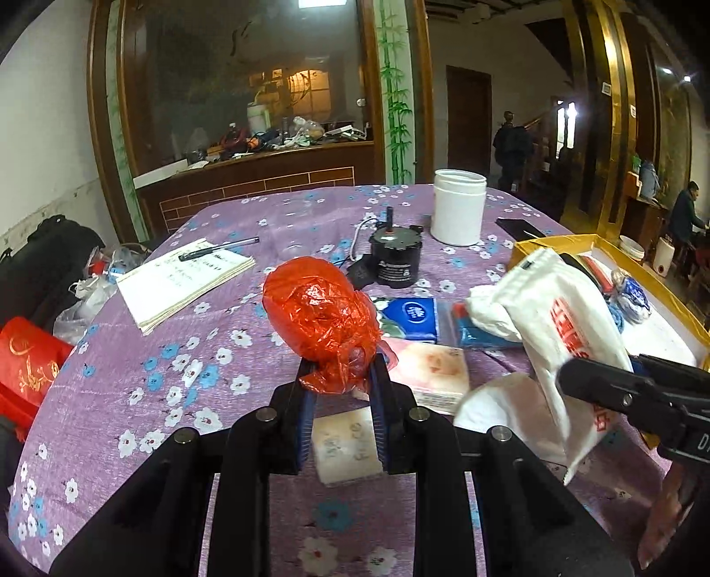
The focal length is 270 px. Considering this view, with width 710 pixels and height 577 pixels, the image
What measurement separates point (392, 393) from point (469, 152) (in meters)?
5.362

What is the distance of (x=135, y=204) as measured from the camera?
1222mm

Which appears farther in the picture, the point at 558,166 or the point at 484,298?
the point at 558,166

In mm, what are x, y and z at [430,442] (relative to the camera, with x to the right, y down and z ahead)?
(24, 40, 62)

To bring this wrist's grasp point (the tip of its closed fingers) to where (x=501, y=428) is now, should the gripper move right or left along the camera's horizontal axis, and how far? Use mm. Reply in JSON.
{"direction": "right", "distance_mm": 47}

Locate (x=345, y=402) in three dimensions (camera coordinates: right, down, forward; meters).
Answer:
(0.003, 0.083, 0.193)

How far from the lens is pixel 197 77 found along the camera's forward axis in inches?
36.76

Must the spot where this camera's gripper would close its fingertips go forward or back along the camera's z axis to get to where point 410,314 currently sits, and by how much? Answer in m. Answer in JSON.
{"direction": "forward", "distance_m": 0.095}

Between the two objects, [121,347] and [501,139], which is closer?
[121,347]

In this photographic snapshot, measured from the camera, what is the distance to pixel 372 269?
31.3 centimetres

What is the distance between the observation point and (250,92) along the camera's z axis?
3.414 feet

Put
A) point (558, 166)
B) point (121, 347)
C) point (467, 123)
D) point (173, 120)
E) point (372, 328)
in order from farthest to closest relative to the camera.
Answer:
1. point (467, 123)
2. point (558, 166)
3. point (173, 120)
4. point (121, 347)
5. point (372, 328)

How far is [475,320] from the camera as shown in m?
0.204

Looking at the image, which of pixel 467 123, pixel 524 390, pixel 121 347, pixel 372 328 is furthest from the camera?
pixel 467 123

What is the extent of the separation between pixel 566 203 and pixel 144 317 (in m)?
2.621

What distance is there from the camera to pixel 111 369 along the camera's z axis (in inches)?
8.48

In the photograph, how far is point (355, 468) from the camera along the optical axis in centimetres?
13.6

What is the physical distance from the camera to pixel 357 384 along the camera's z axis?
102mm

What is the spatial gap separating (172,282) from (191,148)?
124.0 centimetres

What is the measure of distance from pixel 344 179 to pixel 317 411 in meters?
1.146

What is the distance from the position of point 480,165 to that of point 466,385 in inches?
212.85

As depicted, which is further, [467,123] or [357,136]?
[467,123]

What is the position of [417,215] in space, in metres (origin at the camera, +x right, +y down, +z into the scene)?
(0.149, -0.147, 0.502)

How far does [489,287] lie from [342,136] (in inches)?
44.14

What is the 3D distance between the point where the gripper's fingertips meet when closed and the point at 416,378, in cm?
6.3

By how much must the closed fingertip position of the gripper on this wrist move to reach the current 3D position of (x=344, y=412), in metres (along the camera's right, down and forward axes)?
(0.002, 0.047, 0.041)

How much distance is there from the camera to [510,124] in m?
2.342
